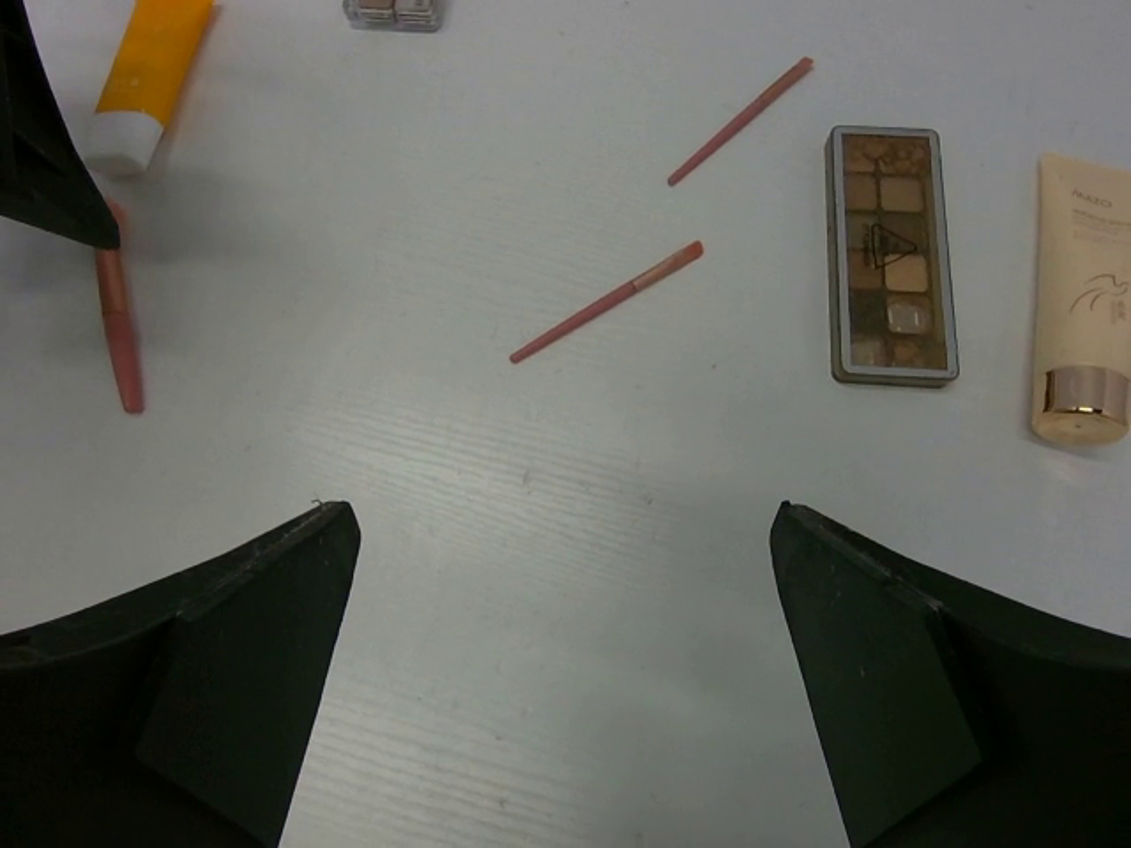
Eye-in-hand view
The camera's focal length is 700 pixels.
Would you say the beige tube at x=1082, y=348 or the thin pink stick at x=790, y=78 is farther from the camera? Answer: The thin pink stick
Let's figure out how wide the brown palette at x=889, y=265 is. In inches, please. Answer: 2.0 in
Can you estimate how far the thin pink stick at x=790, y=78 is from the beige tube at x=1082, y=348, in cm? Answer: 18.8 cm
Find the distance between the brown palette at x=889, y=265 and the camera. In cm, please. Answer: 31.6 cm
